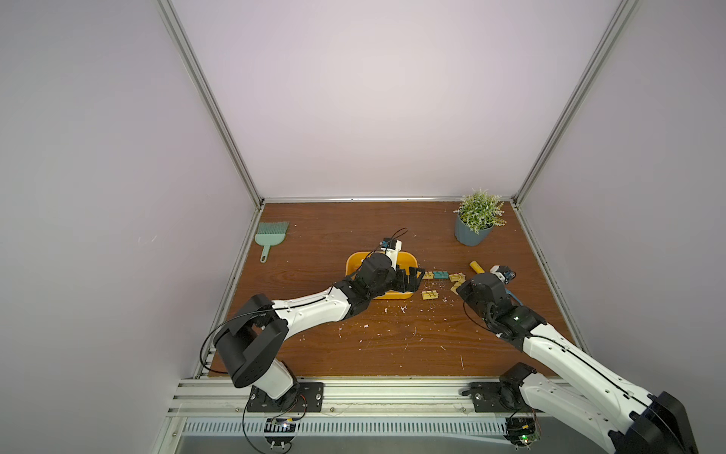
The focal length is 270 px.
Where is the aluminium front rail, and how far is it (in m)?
(394, 396), 0.762 m
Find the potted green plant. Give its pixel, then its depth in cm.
(480, 210), 96.1 cm
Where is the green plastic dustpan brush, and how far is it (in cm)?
(269, 234), 112.2 cm
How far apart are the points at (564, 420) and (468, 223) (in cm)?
58.8
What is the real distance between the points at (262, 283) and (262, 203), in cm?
43.4
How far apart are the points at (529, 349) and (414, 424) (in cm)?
38.0
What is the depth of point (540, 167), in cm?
110.2
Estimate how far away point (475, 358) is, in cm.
81.9
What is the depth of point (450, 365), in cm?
80.1
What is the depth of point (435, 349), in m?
0.833
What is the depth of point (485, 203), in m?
0.961
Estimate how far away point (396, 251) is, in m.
0.763
